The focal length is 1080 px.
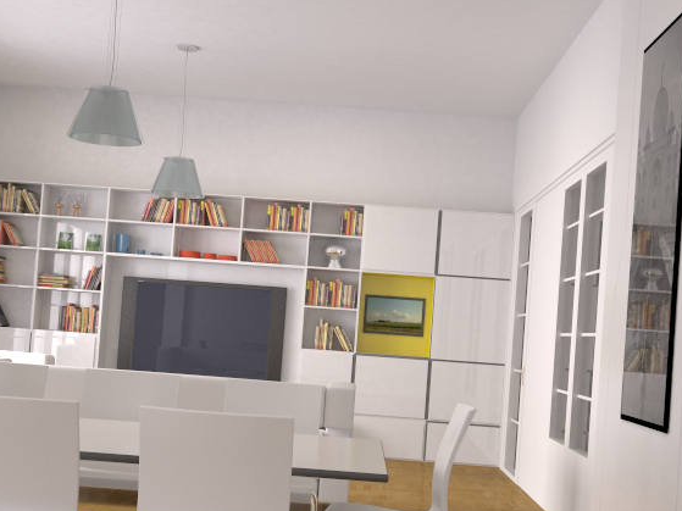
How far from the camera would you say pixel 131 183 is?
1113 cm

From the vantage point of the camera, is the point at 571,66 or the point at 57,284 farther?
the point at 57,284

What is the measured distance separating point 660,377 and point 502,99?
241 inches

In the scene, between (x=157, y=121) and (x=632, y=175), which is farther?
(x=157, y=121)

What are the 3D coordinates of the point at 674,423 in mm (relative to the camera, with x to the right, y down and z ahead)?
(1333, 675, 4323)

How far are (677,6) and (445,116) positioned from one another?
636 centimetres

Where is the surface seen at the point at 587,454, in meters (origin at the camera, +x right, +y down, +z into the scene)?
(1.56, 1.26, 6.82)

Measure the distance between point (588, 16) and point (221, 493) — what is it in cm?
534

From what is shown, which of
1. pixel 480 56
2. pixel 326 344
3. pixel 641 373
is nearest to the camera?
pixel 641 373

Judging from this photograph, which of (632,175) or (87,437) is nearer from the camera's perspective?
(87,437)

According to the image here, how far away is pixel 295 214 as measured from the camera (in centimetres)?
1076

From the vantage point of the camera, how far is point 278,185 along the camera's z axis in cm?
1110

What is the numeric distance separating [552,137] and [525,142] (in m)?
1.56

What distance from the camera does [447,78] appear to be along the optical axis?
9.64 m

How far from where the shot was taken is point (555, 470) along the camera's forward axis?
7.59 meters

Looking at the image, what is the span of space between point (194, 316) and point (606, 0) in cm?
541

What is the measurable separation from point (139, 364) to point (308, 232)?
2159 mm

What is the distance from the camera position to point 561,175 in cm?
809

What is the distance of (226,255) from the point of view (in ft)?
35.2

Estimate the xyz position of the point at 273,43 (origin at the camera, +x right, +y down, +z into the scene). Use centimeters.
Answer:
(-55, -172, 886)

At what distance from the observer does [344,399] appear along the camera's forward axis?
676cm

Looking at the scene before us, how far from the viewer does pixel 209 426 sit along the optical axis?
10.6 feet

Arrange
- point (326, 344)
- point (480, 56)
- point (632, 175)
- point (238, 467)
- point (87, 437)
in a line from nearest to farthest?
point (238, 467) → point (87, 437) → point (632, 175) → point (480, 56) → point (326, 344)
